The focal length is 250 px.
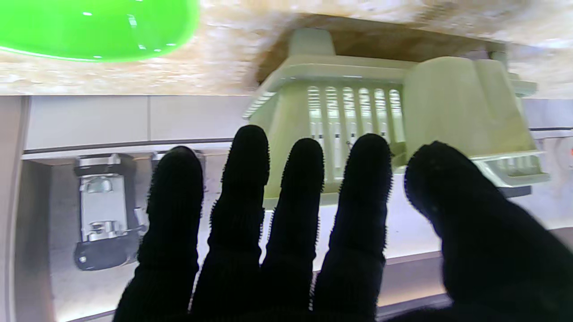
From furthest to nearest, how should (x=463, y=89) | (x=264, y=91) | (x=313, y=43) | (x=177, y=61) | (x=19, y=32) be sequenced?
(x=177, y=61) > (x=264, y=91) > (x=313, y=43) > (x=463, y=89) > (x=19, y=32)

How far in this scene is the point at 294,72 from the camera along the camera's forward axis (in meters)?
0.250

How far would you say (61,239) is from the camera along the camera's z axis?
0.448m

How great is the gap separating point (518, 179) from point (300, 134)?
0.297 m

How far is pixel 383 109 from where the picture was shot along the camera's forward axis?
0.273 metres

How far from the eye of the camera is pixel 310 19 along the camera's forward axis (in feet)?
0.844

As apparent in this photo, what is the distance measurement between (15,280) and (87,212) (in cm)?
16.2

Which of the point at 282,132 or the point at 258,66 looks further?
the point at 258,66

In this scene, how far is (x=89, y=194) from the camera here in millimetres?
467

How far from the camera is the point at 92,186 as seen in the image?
18.51 inches

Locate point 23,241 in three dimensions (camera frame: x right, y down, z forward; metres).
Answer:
(-0.461, 0.149, 0.436)

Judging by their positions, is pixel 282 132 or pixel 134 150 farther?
pixel 134 150

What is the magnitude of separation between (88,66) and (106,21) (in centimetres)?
22.5

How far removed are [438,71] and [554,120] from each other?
94.8cm

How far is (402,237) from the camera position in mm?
641

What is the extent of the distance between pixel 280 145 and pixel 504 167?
30.8cm

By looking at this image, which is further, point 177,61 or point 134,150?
point 134,150

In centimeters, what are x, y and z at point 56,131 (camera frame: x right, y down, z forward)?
(-43.8, -5.7, 48.1)

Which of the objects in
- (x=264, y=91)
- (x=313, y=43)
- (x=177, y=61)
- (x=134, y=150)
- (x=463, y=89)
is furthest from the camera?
(x=134, y=150)

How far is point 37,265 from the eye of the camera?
43.6 centimetres

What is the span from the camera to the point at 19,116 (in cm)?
47.6

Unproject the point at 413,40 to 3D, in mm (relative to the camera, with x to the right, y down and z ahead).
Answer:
(177, -154, 314)

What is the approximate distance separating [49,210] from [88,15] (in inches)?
17.44
